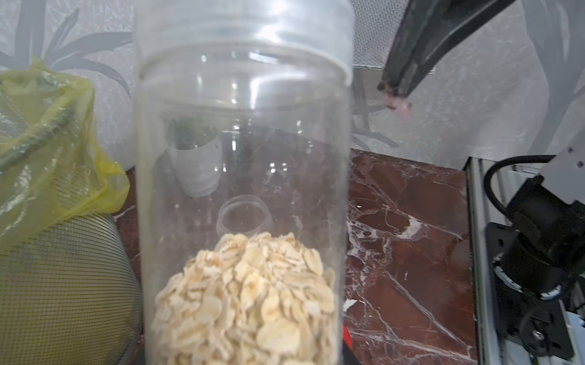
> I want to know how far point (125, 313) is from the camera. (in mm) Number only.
304
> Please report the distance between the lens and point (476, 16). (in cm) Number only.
11.7
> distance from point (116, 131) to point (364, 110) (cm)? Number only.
60.9
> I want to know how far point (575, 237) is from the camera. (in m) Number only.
0.345
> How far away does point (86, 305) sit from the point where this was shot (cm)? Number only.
23.9
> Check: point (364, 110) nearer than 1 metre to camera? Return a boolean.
True
